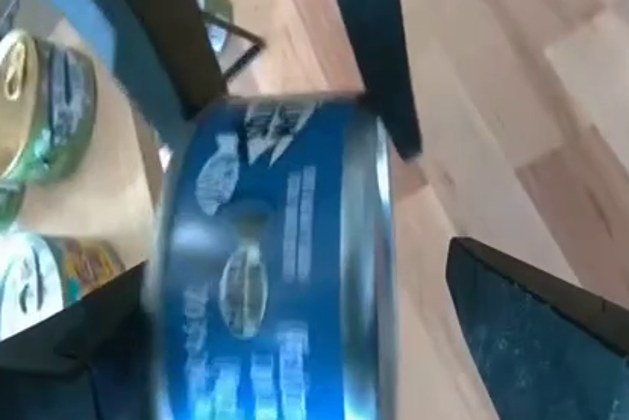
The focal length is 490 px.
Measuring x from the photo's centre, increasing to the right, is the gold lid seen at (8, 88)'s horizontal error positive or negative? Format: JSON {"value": "negative"}
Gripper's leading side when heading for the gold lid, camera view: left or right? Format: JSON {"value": "left"}
